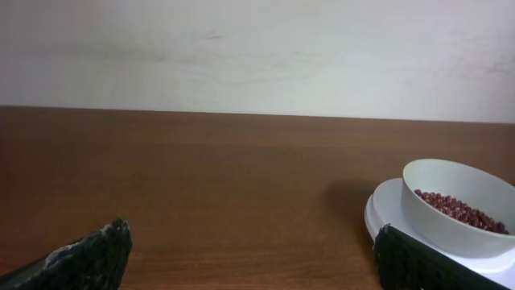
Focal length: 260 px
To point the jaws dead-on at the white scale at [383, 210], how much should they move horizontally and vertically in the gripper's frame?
Right 14.8 centimeters / down 13.0 centimeters.
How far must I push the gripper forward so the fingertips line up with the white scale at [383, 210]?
17.0 centimeters.
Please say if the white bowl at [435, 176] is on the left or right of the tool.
Right.
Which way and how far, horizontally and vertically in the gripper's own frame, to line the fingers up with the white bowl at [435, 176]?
Right 22.2 centimeters / down 10.4 centimeters.
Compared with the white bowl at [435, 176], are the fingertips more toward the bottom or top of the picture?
Bottom.
